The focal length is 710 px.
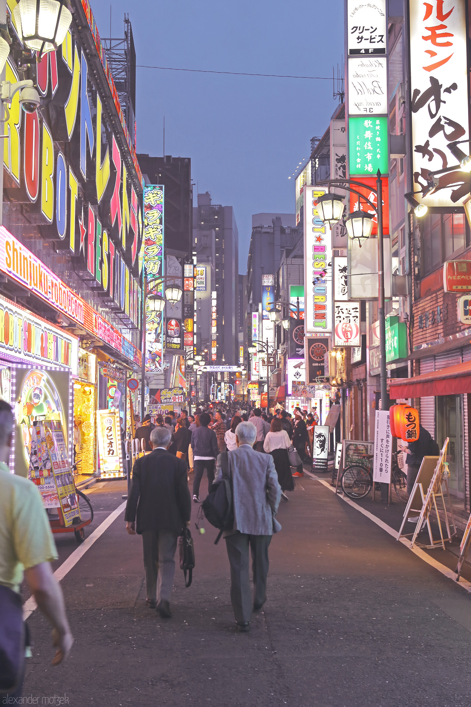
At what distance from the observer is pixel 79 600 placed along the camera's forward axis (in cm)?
735

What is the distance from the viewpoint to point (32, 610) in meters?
7.03

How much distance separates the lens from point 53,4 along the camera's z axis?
7941 millimetres

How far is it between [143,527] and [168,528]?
0.84ft

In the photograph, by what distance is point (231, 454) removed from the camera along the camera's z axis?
6883mm

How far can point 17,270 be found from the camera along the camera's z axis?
12805 millimetres

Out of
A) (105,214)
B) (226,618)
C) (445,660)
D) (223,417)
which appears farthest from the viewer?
(223,417)

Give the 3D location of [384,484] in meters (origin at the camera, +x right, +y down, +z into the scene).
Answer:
(3.30, 2.88, 15.73)

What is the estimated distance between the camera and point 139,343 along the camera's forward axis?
4622 cm

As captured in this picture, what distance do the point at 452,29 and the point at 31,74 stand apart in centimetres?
904

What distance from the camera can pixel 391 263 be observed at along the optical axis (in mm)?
22453

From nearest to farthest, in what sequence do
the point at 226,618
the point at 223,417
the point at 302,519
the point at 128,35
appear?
the point at 226,618
the point at 302,519
the point at 223,417
the point at 128,35

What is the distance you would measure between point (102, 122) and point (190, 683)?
25.3 metres

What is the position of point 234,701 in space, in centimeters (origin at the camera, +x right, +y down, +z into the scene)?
(-1, 228, 468)

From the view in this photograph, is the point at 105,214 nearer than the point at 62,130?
No

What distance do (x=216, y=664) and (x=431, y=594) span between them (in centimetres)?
307

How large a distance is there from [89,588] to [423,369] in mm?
13749

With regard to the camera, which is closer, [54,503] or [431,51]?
[54,503]

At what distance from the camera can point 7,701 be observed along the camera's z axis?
8.76ft

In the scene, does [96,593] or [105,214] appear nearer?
[96,593]

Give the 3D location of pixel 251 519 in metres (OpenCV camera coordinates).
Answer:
(0.15, 1.55, 6.65)

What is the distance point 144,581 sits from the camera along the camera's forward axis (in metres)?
8.16

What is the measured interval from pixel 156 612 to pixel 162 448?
158 centimetres
